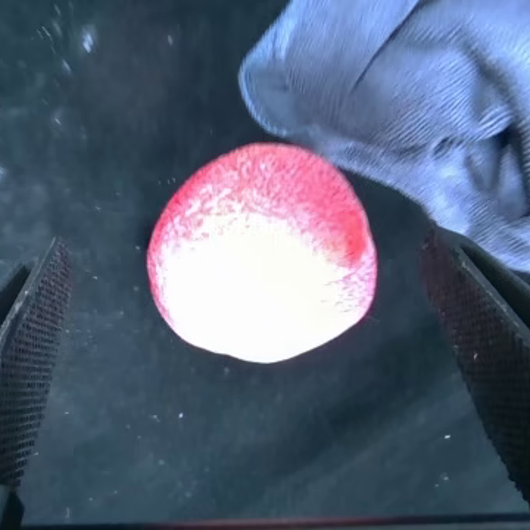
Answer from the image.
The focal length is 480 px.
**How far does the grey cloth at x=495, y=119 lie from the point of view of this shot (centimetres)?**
I'd estimate 13.0 cm.

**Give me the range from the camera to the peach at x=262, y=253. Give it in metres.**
Close to 0.122 m.

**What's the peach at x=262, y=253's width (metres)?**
Approximately 0.062 m.

